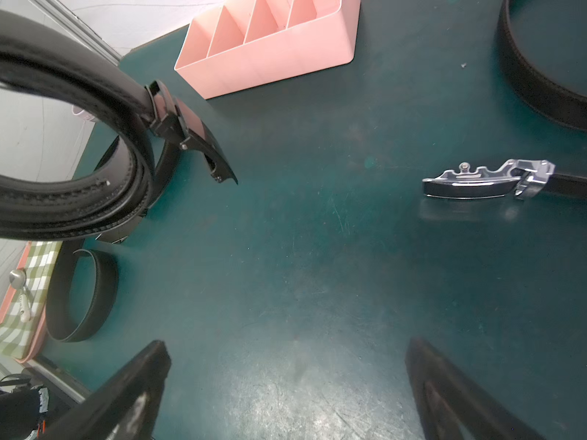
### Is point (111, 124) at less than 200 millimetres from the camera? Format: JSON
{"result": true}

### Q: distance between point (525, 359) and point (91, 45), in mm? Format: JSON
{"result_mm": 1048}

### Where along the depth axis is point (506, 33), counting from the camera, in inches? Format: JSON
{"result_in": 9.6}

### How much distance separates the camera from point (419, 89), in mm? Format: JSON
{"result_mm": 292}

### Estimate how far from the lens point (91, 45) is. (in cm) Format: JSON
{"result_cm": 66.6}

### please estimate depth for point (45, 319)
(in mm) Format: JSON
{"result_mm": 409}

